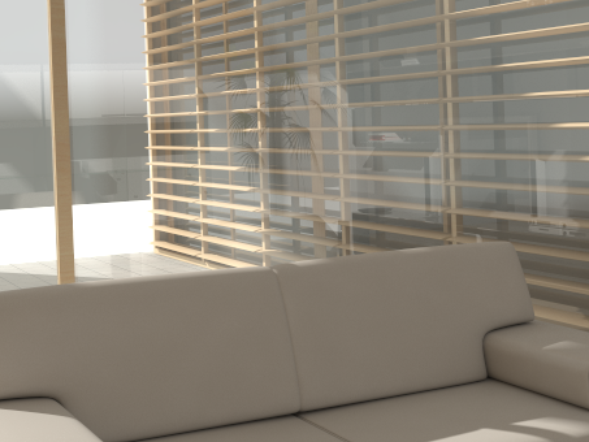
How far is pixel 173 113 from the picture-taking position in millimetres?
4163

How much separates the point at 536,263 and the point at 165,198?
5.42 feet

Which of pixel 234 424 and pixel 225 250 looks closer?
pixel 234 424

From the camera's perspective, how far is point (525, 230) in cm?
483

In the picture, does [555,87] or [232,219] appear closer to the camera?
[232,219]

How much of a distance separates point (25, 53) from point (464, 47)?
1.75 metres

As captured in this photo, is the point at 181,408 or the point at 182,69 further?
the point at 182,69

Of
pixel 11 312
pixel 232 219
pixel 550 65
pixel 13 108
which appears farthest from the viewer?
pixel 550 65

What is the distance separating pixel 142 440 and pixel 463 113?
6.81ft

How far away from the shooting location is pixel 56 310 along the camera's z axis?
10.5 feet

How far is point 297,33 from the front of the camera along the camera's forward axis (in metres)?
4.34

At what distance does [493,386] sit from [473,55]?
5.27 feet

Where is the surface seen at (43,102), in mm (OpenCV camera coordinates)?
(-852, -409, 3999)

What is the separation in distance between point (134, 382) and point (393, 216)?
1.63 metres

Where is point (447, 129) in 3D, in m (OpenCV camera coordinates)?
(0.62, -0.37, 4.64)

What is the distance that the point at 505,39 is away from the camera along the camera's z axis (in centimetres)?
473

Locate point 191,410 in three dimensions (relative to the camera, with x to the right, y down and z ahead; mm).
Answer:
(-277, 515, 3257)

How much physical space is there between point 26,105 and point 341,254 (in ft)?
4.27

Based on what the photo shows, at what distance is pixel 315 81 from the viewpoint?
14.4 ft

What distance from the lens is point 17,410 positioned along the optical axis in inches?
119

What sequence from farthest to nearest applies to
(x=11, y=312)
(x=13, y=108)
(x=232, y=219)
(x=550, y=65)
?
1. (x=550, y=65)
2. (x=232, y=219)
3. (x=13, y=108)
4. (x=11, y=312)

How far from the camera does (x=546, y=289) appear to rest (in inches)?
193

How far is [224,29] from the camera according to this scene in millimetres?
4215
